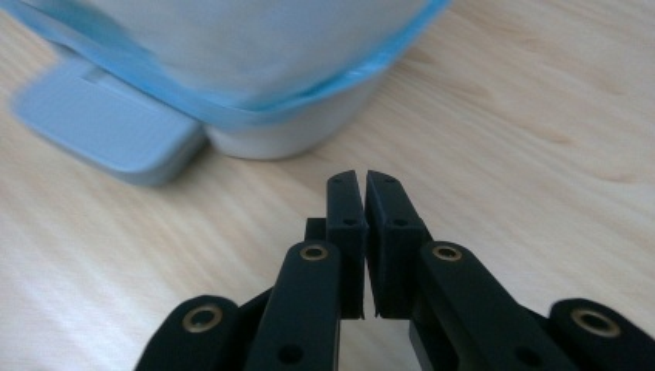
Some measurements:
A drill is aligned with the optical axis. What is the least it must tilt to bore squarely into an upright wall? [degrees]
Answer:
62
